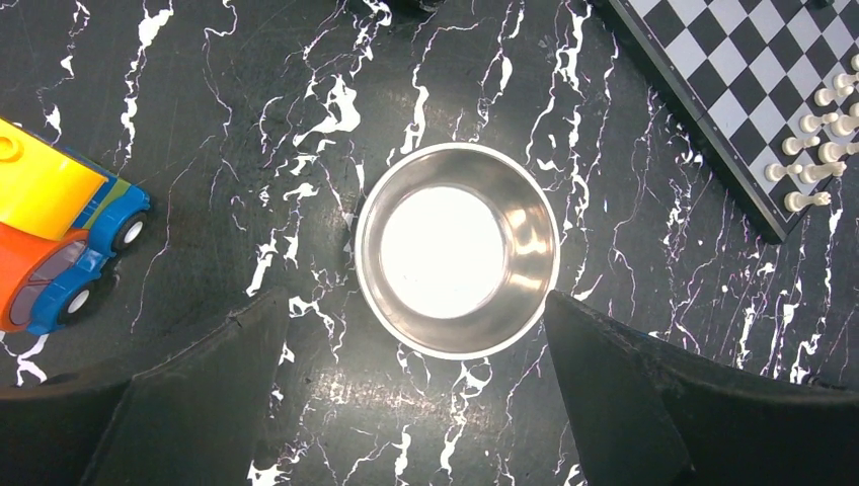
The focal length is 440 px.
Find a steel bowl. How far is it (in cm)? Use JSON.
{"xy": [457, 255], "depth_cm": 31.6}
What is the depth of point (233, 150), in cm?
28.3
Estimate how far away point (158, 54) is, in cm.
27.3
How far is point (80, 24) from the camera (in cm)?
26.2
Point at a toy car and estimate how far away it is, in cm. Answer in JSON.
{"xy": [73, 217], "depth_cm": 17.6}
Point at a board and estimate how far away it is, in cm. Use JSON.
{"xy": [740, 58], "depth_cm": 37.9}
